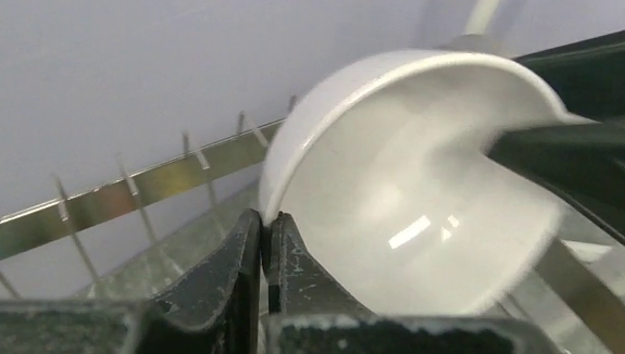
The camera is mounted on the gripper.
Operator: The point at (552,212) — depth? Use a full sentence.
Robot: The estimated depth of the point at (552,212) from the camera is 0.171 m.
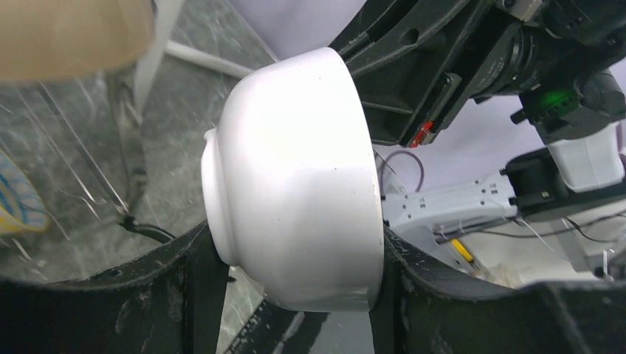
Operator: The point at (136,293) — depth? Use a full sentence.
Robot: The estimated depth of the point at (136,293) from the camera is 0.060 m.
